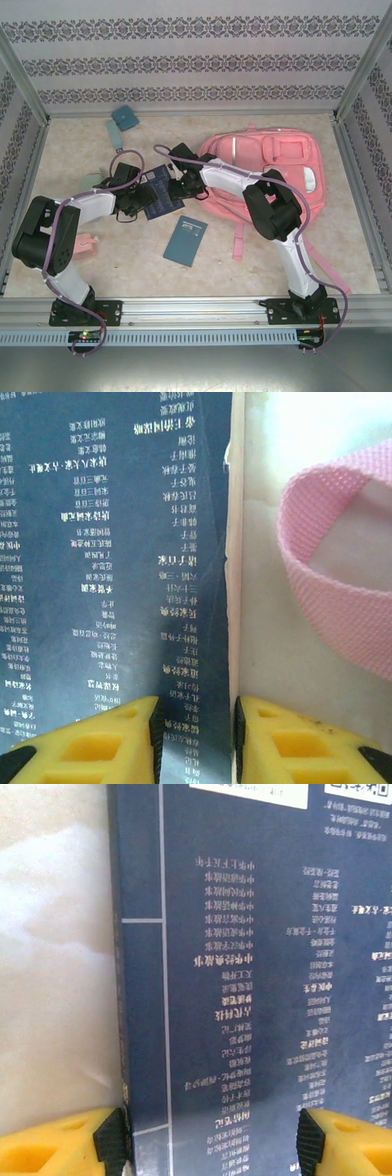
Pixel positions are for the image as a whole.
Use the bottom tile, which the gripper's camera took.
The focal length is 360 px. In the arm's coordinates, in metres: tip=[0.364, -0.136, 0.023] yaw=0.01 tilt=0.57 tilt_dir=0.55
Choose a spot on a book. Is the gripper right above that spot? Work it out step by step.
Book: pixel (305, 956)
Going straight down, the gripper lands at: (208, 1122)
Error right in the picture ~ 0.028 m
Error up in the picture ~ 0.044 m
Picture right, in the arm's axes = (cos(yaw), sin(yaw)) = (cos(0.01), sin(0.01)) = (1.000, 0.010)
Picture up, in the arm's axes = (-sin(yaw), cos(yaw)) = (-0.010, 1.000)
Move = error right * picture right + error up * picture up = 0.028 * (1.000, 0.010) + 0.044 * (-0.010, 1.000) = (0.028, 0.044) m
Goal = tip + move = (0.364, -0.136) + (0.028, 0.044) = (0.392, -0.092) m
Distance to move = sqrt(0.028**2 + 0.044**2) = 0.052 m
Lined up (within 0.02 m)? 0.052 >= 0.02, so no
